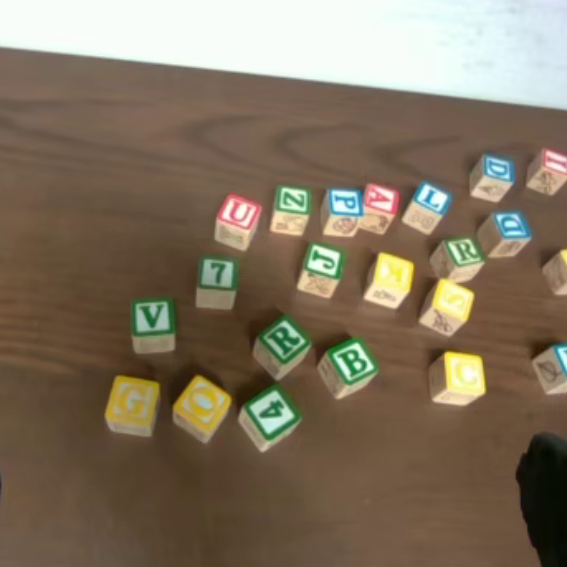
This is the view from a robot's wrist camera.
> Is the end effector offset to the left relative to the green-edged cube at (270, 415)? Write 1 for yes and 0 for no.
1
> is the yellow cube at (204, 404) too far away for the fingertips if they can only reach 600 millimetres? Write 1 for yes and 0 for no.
0
